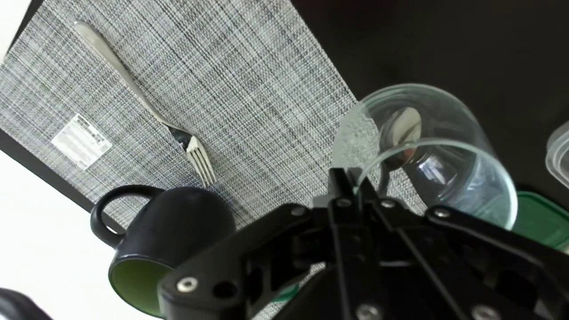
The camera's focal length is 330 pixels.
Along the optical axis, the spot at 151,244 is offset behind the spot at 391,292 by 0.189 metres.
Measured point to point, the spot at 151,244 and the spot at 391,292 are 0.239 metres apart.
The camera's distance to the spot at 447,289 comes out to 0.078 metres.
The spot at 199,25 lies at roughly 0.264 metres from the camera.
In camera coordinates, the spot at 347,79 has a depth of 0.269 metres.
